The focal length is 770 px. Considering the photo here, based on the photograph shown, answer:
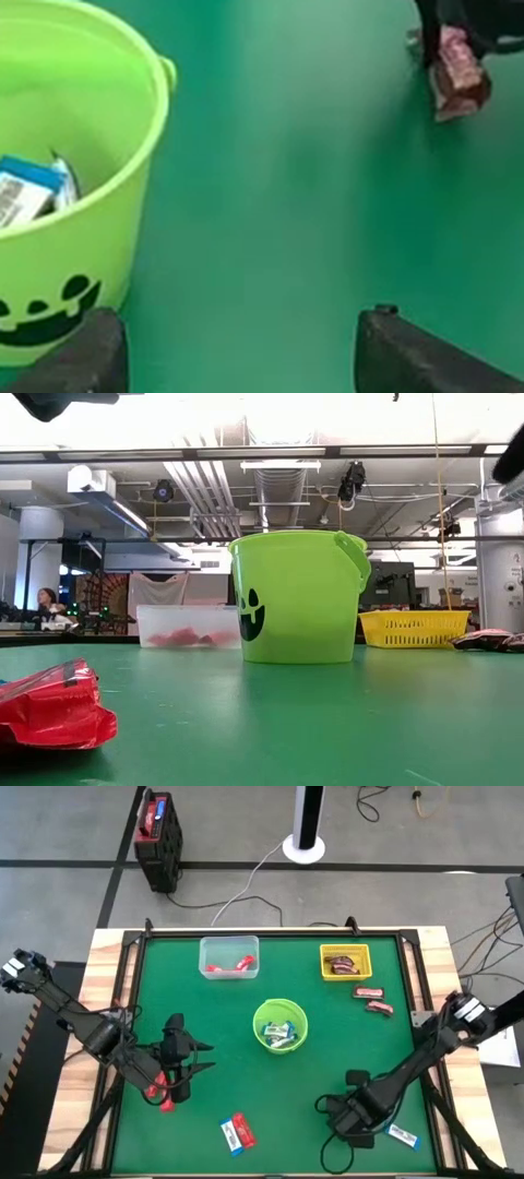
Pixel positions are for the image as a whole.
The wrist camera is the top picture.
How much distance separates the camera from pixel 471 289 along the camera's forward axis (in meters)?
0.40

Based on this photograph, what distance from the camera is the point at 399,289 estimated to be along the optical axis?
39.6 centimetres

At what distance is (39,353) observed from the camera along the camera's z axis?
33.5 cm

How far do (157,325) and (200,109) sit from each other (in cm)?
15.5

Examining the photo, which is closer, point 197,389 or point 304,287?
point 197,389

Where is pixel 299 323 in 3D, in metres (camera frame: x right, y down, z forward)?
(0.017, 0.062, 0.377)

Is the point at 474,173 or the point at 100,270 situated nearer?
the point at 100,270

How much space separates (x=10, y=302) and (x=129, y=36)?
0.403 ft

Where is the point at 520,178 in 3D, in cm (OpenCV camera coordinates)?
(14.5, -1.0, 45.7)

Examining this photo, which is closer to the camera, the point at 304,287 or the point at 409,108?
the point at 304,287

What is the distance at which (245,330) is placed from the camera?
37.0 cm

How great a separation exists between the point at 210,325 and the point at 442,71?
215 mm

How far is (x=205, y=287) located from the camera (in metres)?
0.39

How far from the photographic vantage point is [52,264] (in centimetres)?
28.4

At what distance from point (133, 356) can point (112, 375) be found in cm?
27.8

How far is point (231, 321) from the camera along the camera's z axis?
373 millimetres

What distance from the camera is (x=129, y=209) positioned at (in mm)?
300
